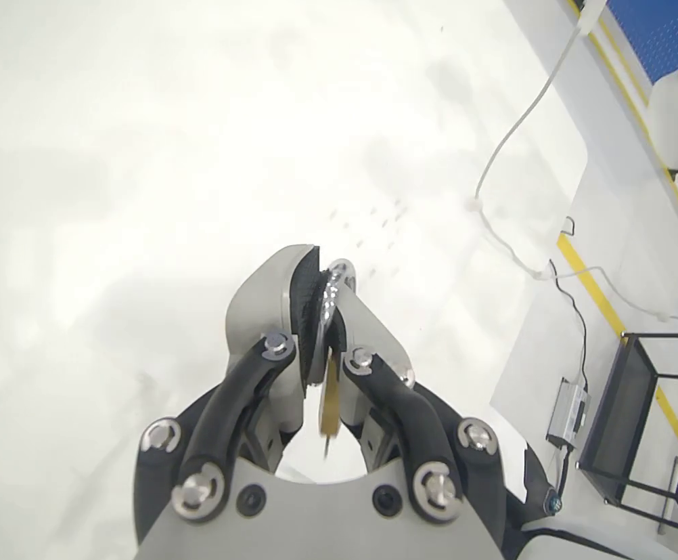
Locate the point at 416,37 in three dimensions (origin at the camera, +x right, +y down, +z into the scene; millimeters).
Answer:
(76, -236, 306)

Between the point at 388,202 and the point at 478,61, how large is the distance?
0.23 m

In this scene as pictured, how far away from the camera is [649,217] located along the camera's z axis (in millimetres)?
2117

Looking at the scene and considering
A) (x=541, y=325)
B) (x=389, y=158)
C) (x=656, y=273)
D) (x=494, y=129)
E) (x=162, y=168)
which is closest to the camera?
(x=162, y=168)

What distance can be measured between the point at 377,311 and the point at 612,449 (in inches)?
78.54

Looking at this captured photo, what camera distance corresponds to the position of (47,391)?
154mm

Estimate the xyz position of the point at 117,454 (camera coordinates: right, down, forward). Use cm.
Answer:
(-12.1, 9.5, 16.7)

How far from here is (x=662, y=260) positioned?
2.17 m

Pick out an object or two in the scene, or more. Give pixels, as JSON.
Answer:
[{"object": "thin white cable", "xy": [509, 137]}]

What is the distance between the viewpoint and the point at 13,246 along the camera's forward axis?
0.15 meters

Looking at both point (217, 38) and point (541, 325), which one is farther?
point (541, 325)

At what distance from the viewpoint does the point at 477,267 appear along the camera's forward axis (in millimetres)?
323

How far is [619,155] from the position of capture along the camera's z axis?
195.1 cm

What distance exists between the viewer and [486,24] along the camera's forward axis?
0.37 m

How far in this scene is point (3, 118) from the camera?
150 mm

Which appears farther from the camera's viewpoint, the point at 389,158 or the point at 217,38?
the point at 389,158

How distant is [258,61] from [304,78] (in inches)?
1.42

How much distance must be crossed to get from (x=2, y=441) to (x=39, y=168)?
14.1 centimetres
